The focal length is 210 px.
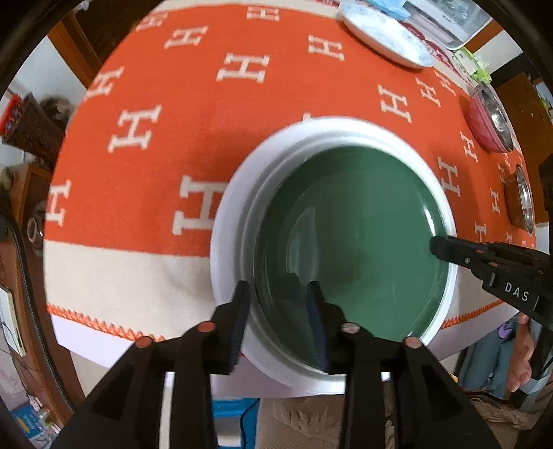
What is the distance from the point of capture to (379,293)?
0.149 meters

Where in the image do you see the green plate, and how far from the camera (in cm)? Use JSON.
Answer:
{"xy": [352, 241], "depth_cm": 15.1}

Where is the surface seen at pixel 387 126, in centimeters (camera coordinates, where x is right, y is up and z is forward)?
(11.8, 11.2, 17.9)

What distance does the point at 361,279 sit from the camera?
0.490 feet

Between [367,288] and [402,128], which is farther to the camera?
[402,128]

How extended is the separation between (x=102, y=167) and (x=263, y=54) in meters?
0.195

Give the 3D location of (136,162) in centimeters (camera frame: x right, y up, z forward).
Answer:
(-11.3, 5.8, 13.9)

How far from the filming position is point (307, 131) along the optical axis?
143 millimetres

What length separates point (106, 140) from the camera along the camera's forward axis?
135 mm

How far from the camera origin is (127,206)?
5.35 inches

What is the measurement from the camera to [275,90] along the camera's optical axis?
0.163m

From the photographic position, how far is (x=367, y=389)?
4.6 centimetres

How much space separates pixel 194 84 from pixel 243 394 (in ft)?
0.908

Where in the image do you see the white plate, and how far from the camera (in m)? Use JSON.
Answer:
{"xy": [228, 241], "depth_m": 0.128}

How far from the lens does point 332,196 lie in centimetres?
15.0

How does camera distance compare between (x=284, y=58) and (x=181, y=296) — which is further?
(x=284, y=58)

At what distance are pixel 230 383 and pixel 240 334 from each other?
3.69 inches

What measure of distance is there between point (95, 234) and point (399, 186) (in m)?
0.259

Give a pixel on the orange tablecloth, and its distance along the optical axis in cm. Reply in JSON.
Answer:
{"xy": [206, 121], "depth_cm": 15.1}
